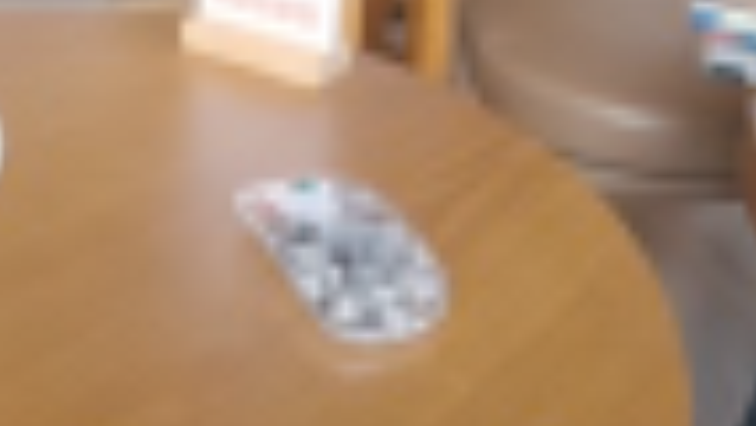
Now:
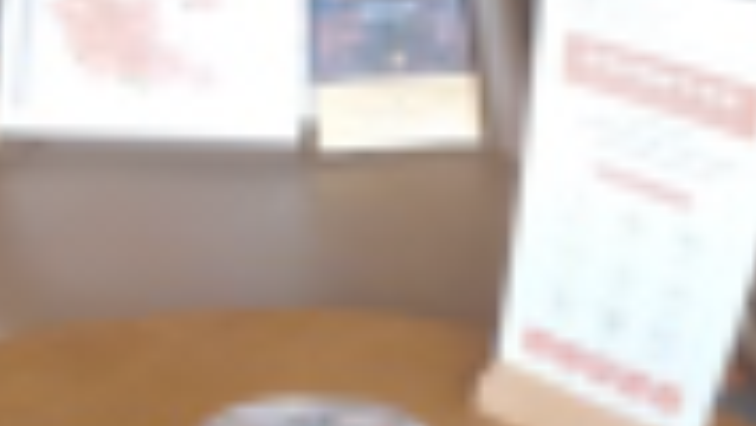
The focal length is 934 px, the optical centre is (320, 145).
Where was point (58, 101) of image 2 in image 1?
out of view
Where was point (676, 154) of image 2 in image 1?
out of view
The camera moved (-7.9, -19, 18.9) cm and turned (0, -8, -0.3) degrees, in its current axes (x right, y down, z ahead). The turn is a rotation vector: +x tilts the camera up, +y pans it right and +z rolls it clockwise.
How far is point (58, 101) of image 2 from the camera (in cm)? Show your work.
Match in image 1: out of view, so can't triangulate
Depth ≈ 87.8 cm
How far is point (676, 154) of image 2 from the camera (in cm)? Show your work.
Match in image 1: out of view, so can't triangulate
Depth ≈ 33.7 cm
